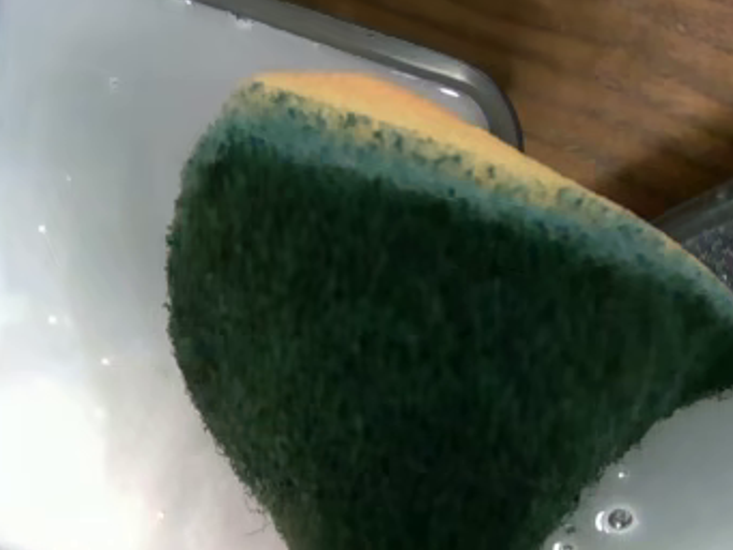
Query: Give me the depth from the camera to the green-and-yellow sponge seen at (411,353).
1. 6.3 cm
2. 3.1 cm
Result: 1
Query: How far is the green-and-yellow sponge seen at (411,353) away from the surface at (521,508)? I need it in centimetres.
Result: 1.8 cm
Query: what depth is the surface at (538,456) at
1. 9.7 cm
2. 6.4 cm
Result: 2
